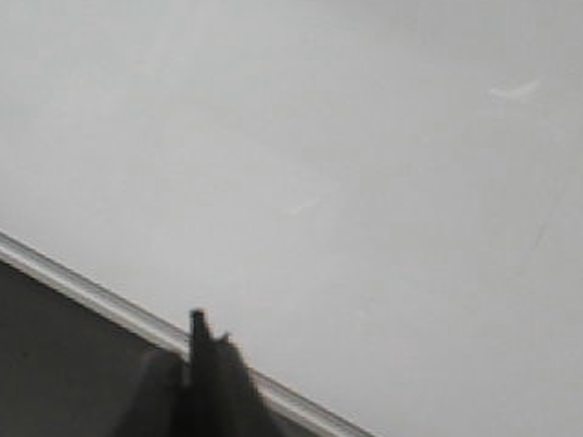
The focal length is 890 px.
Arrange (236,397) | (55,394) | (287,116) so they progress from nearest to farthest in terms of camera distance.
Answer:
(236,397) → (287,116) → (55,394)

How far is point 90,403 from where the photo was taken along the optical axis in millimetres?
1088

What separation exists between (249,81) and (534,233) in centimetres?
14.1

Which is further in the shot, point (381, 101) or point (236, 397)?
point (381, 101)

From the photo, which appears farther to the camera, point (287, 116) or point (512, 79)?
point (287, 116)

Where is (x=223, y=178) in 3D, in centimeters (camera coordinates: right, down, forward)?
(-3.3, -2.0, 43.6)

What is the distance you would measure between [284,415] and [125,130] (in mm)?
174

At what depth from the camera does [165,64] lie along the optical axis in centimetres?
41.8

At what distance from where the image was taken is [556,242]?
1.310 feet

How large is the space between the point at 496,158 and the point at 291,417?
18.4cm

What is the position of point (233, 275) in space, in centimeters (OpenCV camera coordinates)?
(-3.0, 2.9, 46.1)

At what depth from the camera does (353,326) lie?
0.45 m

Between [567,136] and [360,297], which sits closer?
[567,136]

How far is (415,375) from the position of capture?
0.45 m

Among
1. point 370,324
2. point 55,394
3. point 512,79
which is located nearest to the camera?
point 512,79

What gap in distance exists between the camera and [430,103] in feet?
1.27

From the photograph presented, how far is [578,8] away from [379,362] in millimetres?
195

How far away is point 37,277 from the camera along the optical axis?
1.621 ft

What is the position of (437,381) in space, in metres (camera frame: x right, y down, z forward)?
(0.070, 0.078, 0.451)

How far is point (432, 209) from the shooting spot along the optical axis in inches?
16.14

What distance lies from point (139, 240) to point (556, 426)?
0.22 m

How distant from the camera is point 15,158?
46.9 cm

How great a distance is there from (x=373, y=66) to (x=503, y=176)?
0.07 metres
